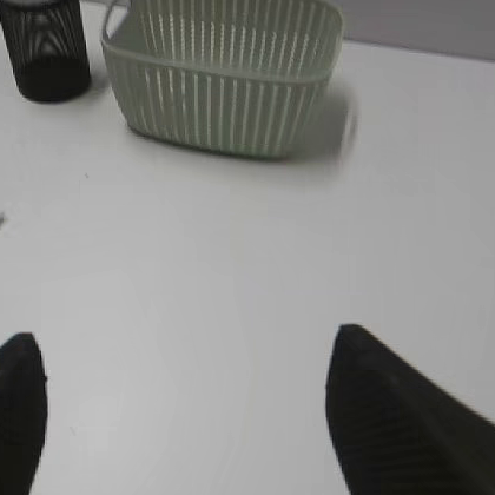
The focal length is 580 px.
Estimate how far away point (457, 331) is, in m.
0.406
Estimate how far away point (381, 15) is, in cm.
62.5
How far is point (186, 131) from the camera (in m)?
0.521
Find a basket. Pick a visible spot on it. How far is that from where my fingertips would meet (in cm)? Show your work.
Where the fingertips would meet: at (188, 375), depth ≈ 12.1 cm
Basket: at (219, 72), depth ≈ 46.1 cm
Forward = object depth − fingertip depth = 46.1 − 12.1 = 34.0 cm
Right of the fingertips ≈ 2.1 cm
Down from the fingertips ≈ -17.0 cm
Distance = √(forward² + right² + down²) = √(34.0² + 2.1² + (-17.0)²) = 38.1 cm
